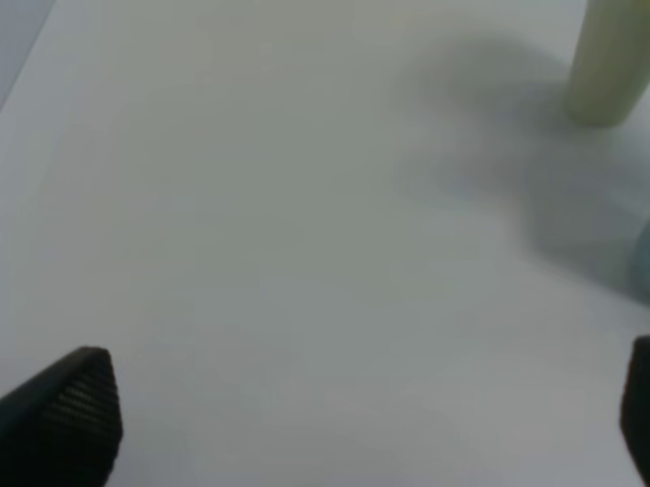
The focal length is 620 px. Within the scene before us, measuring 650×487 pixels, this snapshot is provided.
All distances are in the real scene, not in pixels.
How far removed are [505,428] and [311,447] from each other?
3.85 inches

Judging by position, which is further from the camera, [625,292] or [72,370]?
[625,292]

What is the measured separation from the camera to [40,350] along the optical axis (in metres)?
0.348

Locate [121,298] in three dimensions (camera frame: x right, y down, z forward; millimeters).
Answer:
(-120, 35, 369)

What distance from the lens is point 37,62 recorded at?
518 mm

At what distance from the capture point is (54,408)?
100 millimetres

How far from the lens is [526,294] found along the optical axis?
1.184 ft

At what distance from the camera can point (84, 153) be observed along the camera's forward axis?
44.9cm

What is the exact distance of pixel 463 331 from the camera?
0.347 meters

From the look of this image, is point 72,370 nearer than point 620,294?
Yes

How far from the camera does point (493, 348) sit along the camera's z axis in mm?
341

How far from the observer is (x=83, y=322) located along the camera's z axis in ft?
1.178

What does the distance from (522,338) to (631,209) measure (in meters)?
0.125

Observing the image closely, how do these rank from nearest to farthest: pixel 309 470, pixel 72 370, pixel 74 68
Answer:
1. pixel 72 370
2. pixel 309 470
3. pixel 74 68

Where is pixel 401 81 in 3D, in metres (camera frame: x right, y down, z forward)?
(0.060, -0.123, 0.481)

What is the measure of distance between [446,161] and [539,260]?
9.6 cm

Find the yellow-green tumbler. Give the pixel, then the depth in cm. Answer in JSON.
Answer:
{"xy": [610, 61], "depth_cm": 38.5}

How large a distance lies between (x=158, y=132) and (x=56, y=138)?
76 millimetres
